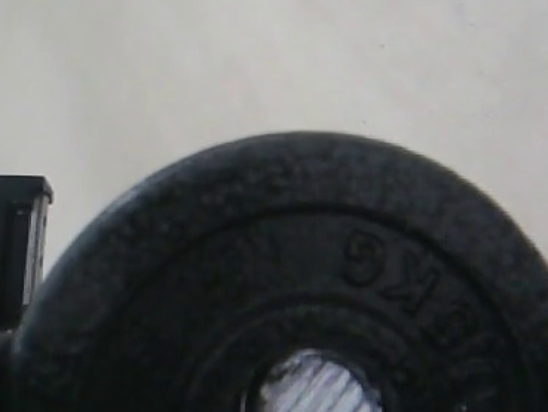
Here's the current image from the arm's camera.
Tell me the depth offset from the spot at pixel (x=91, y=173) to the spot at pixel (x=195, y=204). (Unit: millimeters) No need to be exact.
-439 mm.
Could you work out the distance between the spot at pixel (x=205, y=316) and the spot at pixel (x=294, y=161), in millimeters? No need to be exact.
23 mm.
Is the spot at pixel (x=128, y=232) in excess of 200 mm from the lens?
No.
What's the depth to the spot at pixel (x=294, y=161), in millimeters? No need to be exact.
97 mm.
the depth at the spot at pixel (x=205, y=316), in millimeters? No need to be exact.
96 mm.
